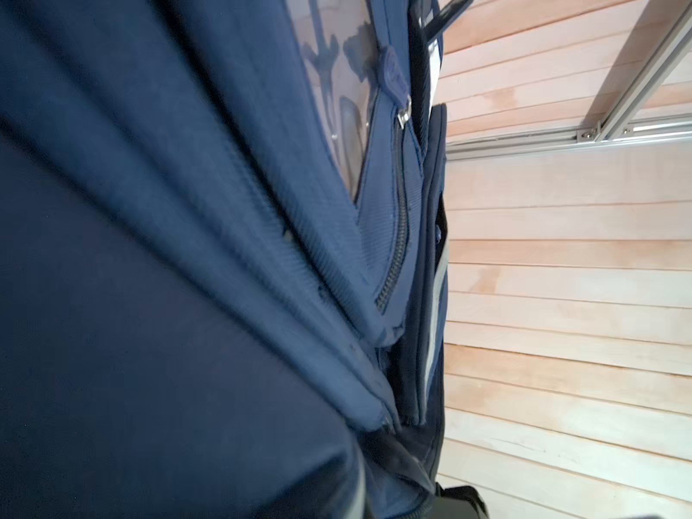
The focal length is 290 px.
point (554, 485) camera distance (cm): 62.4
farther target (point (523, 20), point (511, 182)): point (511, 182)
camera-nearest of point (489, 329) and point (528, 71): point (528, 71)
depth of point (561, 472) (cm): 62.3
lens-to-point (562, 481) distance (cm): 62.1
